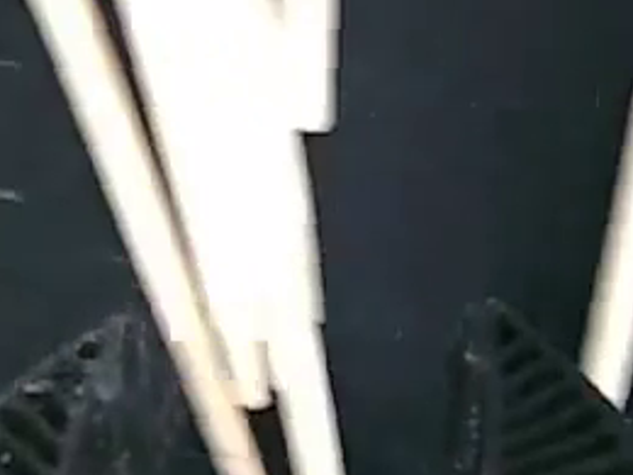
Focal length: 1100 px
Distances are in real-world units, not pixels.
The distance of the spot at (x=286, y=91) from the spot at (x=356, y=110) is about 1.0 cm.
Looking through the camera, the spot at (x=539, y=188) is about 16.0 cm away.
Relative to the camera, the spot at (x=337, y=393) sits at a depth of 15.7 cm.
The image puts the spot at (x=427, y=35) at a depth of 15.2 cm.
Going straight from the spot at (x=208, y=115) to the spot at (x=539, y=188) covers 4.9 cm.
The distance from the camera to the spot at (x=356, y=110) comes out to 15.1 cm.
